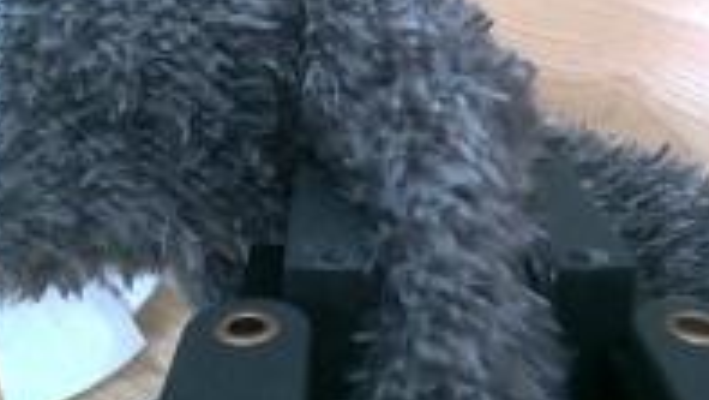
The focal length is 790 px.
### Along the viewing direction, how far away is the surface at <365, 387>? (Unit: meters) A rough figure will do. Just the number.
0.07

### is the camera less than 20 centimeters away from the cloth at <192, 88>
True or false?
True

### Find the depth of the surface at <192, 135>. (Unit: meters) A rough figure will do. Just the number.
0.10

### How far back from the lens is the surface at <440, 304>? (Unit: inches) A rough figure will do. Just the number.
3

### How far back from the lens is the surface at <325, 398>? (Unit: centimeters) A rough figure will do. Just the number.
8

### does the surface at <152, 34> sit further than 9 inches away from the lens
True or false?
False

